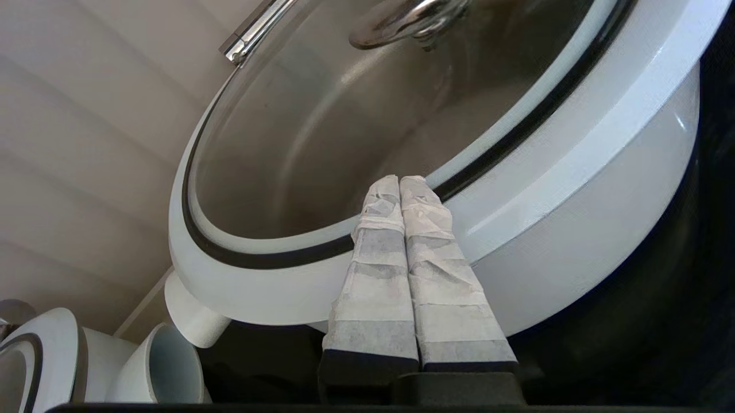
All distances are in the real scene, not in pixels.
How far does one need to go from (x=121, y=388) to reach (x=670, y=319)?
30.4 cm

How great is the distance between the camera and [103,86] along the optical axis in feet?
1.157

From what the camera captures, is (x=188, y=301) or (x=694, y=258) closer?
(x=694, y=258)

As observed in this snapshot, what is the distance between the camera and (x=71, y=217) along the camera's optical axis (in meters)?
0.386

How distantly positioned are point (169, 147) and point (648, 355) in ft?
1.458

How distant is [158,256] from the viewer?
450 mm

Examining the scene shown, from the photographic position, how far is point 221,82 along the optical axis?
1.345 feet

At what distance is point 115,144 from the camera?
38.0 cm

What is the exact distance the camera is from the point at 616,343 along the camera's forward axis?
0.180 m

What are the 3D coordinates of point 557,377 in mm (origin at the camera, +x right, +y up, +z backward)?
(95, -84, -187)

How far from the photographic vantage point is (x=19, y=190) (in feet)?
1.160

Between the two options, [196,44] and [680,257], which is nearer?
[680,257]

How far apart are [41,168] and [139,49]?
0.149 metres

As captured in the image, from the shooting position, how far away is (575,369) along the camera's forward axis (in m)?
0.185

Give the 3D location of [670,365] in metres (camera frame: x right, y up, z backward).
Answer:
(0.136, -0.069, -0.167)

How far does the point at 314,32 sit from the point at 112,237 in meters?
0.314

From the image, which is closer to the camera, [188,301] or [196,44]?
[188,301]
